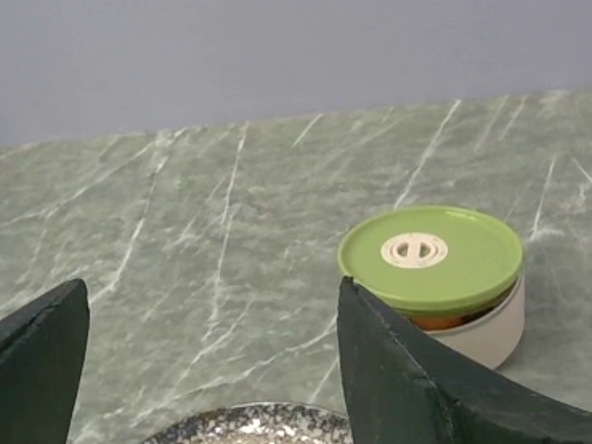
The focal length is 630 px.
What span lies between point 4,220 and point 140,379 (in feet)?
1.172

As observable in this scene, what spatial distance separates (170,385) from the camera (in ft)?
1.630

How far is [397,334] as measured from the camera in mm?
109

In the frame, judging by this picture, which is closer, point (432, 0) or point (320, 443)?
point (320, 443)

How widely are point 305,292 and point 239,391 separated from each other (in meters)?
0.102

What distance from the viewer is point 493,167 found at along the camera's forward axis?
58.2 centimetres

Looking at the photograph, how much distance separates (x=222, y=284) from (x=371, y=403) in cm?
46.2

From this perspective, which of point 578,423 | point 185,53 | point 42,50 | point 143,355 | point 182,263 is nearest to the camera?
point 578,423

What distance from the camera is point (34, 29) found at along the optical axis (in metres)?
0.749

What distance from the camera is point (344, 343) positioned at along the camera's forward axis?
0.138 meters

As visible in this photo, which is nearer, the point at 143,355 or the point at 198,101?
the point at 143,355

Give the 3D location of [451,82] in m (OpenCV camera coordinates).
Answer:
(0.158, -0.143, 0.665)

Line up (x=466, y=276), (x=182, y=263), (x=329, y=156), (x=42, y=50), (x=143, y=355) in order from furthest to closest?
(x=42, y=50) > (x=329, y=156) > (x=182, y=263) > (x=143, y=355) > (x=466, y=276)

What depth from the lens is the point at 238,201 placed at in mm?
647

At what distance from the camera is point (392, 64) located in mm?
668

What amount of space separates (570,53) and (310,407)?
42.0 centimetres

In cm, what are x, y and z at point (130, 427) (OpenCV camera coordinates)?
(-12.8, 15.9, 47.7)

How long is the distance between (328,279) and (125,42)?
39.7 cm

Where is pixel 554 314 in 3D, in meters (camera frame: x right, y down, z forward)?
(0.178, 0.065, 0.457)

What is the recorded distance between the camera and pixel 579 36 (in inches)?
23.68

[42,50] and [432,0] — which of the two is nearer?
[432,0]

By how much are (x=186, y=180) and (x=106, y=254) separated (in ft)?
0.405

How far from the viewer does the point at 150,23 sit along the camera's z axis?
0.703 m
